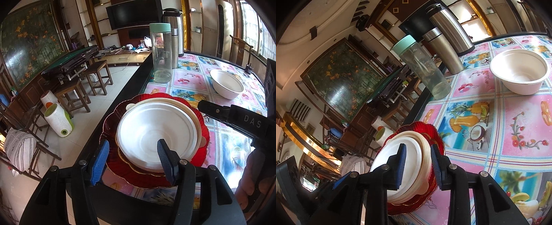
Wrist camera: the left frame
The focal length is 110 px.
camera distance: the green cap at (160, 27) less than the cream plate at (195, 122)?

nope

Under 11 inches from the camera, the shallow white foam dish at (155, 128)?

yep

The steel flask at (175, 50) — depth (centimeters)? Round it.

around 36 centimeters

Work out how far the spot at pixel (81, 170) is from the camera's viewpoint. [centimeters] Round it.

around 6 centimeters

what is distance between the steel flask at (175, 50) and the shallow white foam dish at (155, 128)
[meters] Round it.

around 0.36 meters

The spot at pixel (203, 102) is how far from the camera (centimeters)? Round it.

around 13 centimeters

